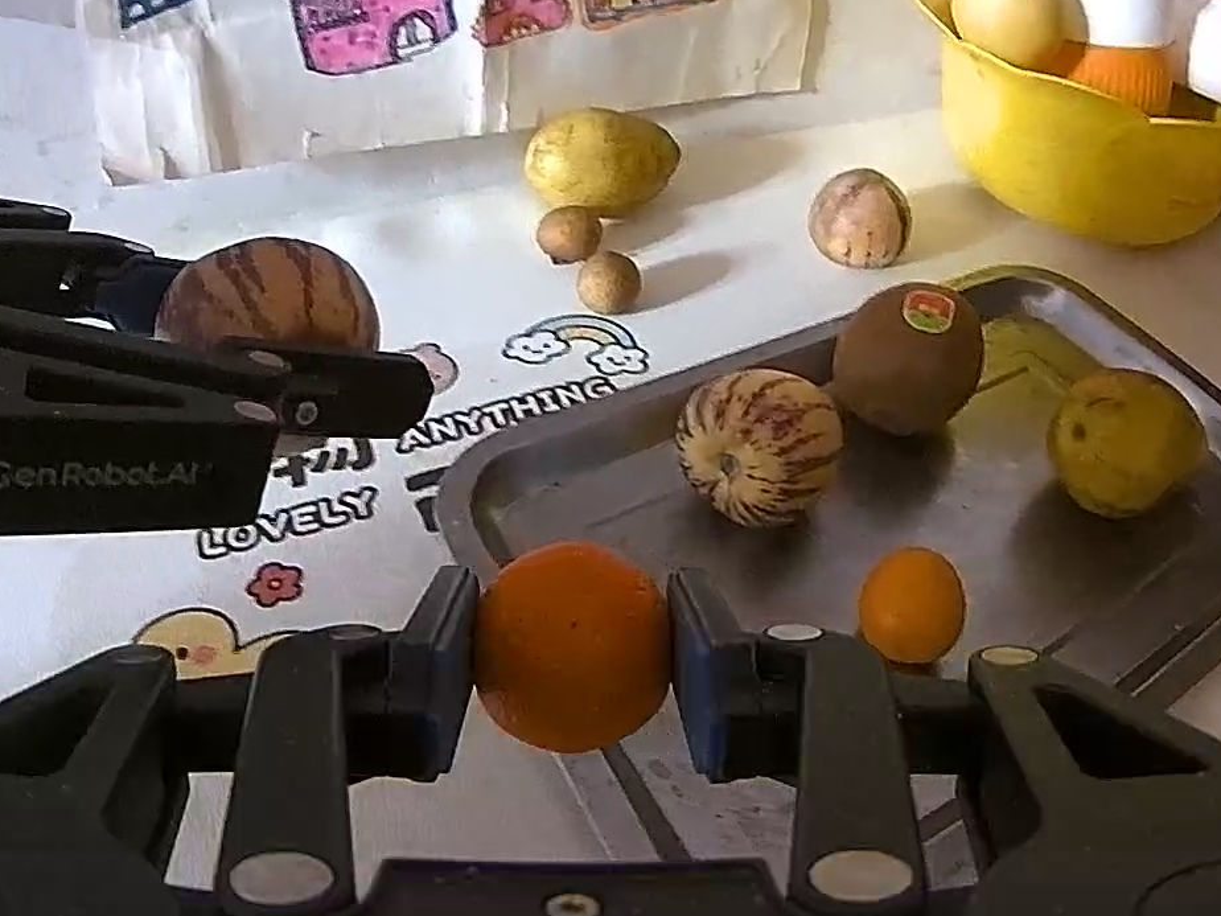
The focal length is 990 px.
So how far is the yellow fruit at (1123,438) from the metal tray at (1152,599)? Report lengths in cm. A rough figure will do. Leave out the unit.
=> 6
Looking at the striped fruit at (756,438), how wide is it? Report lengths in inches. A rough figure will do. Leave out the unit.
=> 2
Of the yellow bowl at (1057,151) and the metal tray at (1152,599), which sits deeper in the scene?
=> yellow bowl
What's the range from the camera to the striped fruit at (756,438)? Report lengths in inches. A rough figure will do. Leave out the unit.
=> 12
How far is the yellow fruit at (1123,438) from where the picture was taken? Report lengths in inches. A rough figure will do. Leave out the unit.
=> 12
